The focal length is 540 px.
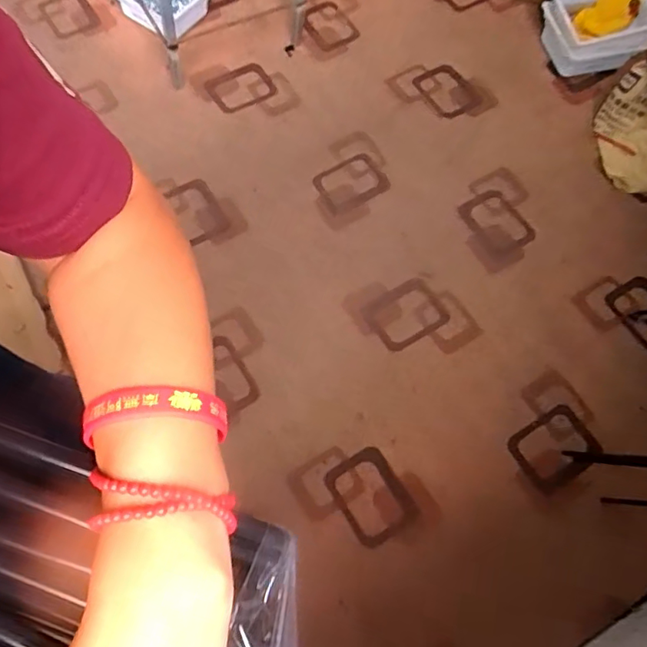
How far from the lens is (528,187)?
148.2cm

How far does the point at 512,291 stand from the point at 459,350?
0.217 m

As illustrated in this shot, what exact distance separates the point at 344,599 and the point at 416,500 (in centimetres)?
25.0

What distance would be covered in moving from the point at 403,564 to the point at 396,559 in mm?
18

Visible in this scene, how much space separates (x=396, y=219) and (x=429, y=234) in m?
0.094

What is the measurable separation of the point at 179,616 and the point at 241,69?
1.644 m

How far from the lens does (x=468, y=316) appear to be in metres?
1.333

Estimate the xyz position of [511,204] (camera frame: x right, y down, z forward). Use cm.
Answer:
(48.0, -30.5, 146.9)

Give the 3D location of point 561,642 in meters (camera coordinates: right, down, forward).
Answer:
(0.449, 0.611, 1.053)

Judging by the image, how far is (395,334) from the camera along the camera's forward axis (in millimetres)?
1294

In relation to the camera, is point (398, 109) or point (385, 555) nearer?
point (385, 555)

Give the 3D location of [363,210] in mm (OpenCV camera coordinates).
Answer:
(95, -291, 1423)

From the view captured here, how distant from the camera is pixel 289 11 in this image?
65.19 inches

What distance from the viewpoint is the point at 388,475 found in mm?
1161

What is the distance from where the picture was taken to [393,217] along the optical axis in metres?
1.421

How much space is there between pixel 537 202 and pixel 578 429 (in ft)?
1.929

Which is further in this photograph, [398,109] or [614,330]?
[398,109]

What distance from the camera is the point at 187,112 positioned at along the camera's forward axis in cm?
158.1

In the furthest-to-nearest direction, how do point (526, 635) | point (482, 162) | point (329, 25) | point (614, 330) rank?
point (329, 25), point (482, 162), point (614, 330), point (526, 635)

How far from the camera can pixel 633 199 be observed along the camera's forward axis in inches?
59.64

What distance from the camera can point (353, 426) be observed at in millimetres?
1205

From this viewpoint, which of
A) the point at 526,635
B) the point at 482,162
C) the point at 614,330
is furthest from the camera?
the point at 482,162

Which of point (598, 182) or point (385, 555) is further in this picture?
point (598, 182)
